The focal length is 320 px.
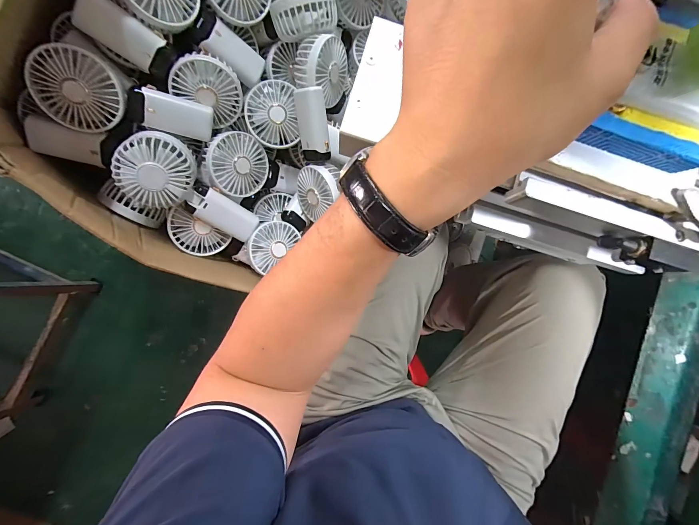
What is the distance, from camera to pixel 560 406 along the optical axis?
42.0cm

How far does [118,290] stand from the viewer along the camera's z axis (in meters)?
1.108

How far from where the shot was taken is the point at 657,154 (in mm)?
217

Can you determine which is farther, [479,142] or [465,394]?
[465,394]

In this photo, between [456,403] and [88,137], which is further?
[456,403]

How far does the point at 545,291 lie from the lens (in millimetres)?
421

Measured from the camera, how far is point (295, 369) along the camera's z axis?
237mm

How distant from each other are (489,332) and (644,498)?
1.073ft

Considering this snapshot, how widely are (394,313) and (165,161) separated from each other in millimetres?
354

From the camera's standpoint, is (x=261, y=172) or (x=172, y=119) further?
(x=261, y=172)

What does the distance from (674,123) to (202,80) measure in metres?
0.472

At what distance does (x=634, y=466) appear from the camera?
0.472m

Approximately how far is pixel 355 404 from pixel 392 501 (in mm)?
220

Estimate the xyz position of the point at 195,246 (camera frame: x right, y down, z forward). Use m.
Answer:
(-0.230, -0.024, 0.471)

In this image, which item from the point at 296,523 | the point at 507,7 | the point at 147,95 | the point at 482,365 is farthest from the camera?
the point at 482,365

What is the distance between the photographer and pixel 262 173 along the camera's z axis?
481 millimetres

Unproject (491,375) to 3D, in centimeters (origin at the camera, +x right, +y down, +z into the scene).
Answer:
(19.8, 15.8, 44.0)

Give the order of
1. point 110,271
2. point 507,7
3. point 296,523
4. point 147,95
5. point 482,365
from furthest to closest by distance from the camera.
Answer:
point 110,271 > point 482,365 > point 147,95 > point 296,523 > point 507,7

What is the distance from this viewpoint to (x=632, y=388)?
489 mm

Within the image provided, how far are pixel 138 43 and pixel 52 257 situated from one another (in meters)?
0.892

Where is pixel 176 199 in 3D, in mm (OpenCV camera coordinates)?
(-226, -83, 414)

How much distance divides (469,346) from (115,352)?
4.473 ft

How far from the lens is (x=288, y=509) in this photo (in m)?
0.210
